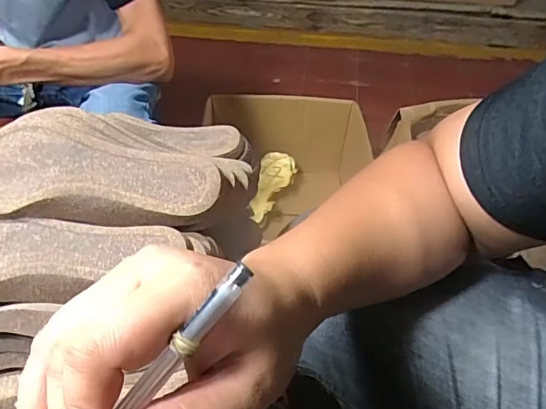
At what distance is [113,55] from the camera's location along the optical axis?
72.0 cm

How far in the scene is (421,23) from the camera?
2.177 m

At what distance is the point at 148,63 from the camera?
2.490 ft

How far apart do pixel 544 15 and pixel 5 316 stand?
2549 millimetres

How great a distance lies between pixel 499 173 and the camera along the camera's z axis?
1.064ft

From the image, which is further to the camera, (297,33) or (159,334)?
(297,33)

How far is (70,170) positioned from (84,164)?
1.2cm

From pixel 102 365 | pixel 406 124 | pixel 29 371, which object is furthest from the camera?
pixel 406 124

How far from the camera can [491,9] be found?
218.3 cm

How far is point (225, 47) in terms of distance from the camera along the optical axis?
2152 millimetres

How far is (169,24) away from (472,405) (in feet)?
6.940

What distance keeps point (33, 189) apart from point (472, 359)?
0.390m

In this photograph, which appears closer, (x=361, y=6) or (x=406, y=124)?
(x=406, y=124)

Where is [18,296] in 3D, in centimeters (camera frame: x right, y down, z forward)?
(-19.5, 7.0, 32.9)

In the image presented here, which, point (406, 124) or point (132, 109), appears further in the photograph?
point (406, 124)

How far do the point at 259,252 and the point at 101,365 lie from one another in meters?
0.151

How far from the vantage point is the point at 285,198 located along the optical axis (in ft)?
4.155

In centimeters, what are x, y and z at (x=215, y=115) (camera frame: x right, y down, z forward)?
(-15.5, -22.6, 122.0)

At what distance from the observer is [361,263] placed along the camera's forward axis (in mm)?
312

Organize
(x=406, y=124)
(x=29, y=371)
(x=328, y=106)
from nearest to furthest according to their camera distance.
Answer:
(x=29, y=371), (x=406, y=124), (x=328, y=106)

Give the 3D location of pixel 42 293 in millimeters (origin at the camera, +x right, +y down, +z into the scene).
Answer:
(-177, 69, 333)

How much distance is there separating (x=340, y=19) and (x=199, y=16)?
2.127 ft

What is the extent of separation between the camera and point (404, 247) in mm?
344
